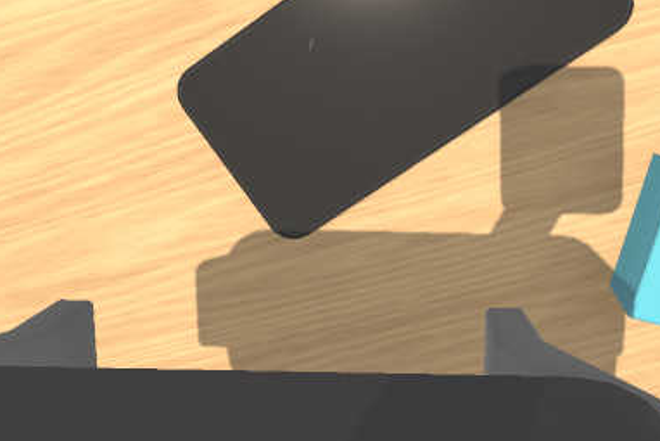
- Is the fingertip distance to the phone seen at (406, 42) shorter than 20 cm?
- yep
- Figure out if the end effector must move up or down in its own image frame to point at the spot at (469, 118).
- Go up.
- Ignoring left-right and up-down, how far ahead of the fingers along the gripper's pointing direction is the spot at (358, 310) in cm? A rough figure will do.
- Roughly 13 cm.
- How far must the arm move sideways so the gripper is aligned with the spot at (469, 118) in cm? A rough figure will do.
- Estimate: 5 cm to the right.
